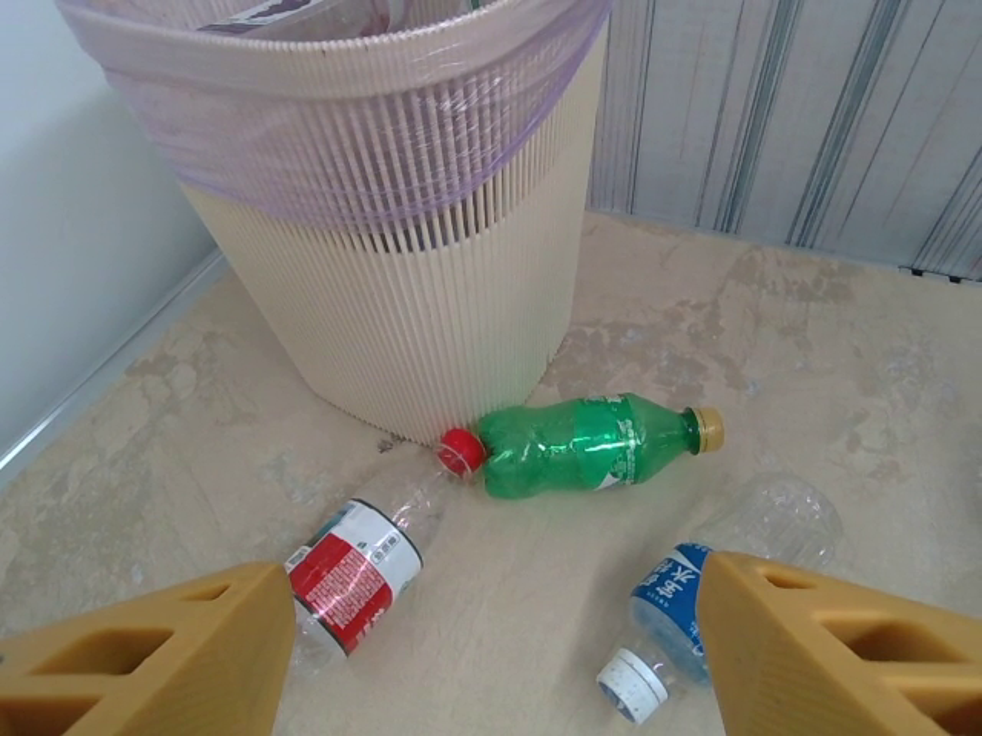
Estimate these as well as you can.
1. need to line up on the bin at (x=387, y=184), how much each way
(Unit: cm) Just the number. Count right and up as positive.
[-4.5, 2.8]
2. Does aligning the hand with the green bottle involve moving right?
yes
